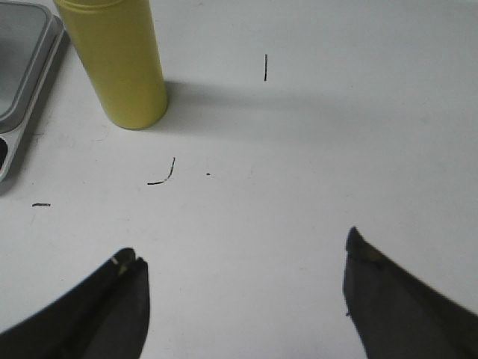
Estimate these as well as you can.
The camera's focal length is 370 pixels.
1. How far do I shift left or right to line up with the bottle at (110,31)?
To line the gripper up with the bottle at (110,31), it needs to move 0.091 m to the left.
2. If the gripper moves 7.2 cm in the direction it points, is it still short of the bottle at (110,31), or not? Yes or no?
Yes.
